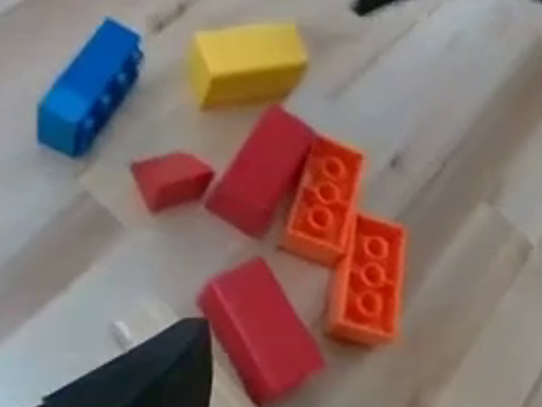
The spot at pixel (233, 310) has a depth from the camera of 307 mm.
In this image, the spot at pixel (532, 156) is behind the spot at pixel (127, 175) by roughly 101 mm.
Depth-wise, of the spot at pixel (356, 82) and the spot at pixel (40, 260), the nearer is the spot at pixel (40, 260).
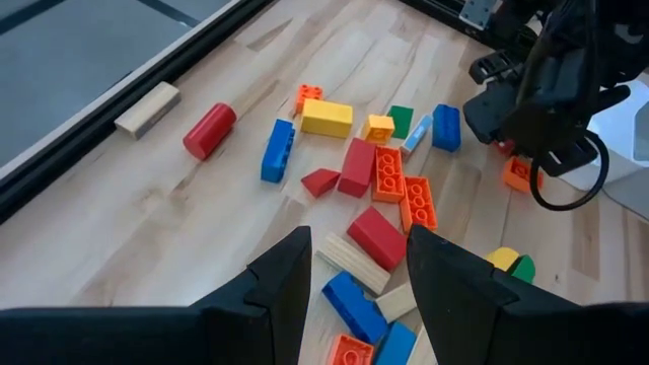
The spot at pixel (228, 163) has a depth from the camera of 369 mm.
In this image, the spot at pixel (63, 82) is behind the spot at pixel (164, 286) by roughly 1087 mm.
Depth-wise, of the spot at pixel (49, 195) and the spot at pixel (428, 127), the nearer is the spot at pixel (49, 195).
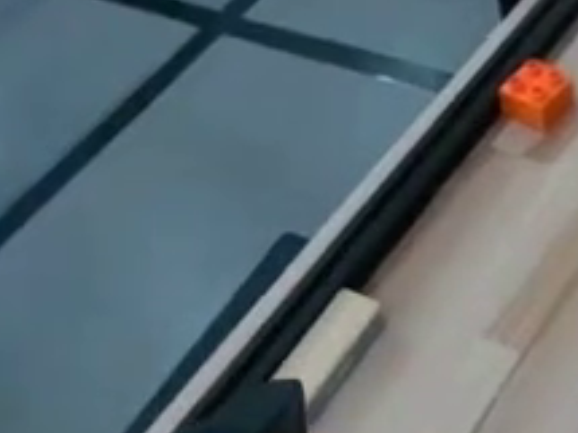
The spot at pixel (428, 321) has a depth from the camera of 434 mm.
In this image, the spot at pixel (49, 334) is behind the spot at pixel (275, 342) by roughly 1343 mm.
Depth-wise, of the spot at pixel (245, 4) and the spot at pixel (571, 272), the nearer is the spot at pixel (571, 272).
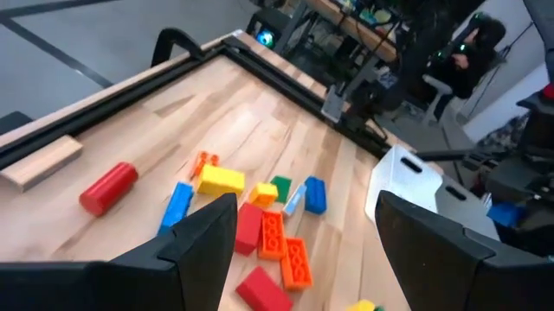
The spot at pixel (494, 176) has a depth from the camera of 418 mm.
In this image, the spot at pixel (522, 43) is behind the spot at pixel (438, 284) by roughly 3875 mm.
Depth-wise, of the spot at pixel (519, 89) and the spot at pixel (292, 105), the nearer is the spot at pixel (292, 105).
